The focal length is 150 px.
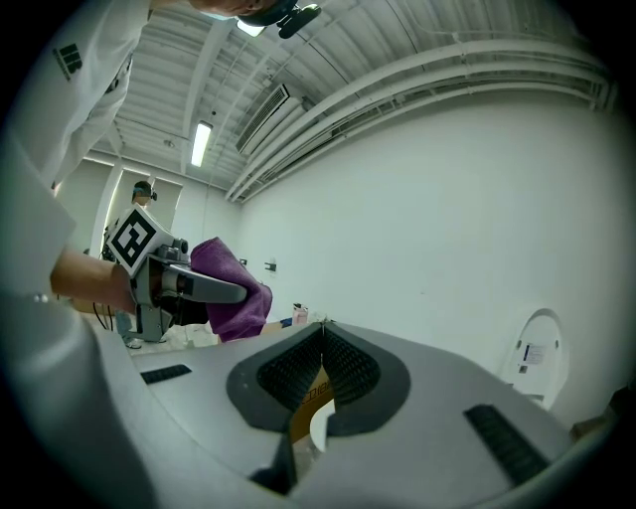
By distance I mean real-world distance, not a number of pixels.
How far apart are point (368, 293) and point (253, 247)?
230.3 cm

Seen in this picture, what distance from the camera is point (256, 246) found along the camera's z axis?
8.449 ft

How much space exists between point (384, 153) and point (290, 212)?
4.374ft

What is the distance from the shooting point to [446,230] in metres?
0.77

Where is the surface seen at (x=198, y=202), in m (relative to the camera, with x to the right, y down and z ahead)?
(-3.072, -1.216, 3.074)

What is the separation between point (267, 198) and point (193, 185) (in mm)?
2396

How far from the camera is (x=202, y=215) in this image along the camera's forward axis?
10.277 feet

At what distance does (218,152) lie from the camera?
2265 mm

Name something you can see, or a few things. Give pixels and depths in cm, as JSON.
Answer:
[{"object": "cloth", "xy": [254, 305], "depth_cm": 18.8}]

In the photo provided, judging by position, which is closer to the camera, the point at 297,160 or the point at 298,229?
the point at 298,229

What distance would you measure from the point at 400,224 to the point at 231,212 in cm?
403.8

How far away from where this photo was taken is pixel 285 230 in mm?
1986

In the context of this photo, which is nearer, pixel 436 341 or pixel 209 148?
pixel 436 341

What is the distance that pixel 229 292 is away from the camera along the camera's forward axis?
16.5cm

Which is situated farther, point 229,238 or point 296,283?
point 229,238

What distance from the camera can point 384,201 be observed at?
110.3 centimetres

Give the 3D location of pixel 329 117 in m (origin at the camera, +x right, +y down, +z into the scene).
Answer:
(0.091, -1.294, 1.177)

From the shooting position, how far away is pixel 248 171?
90.29 inches
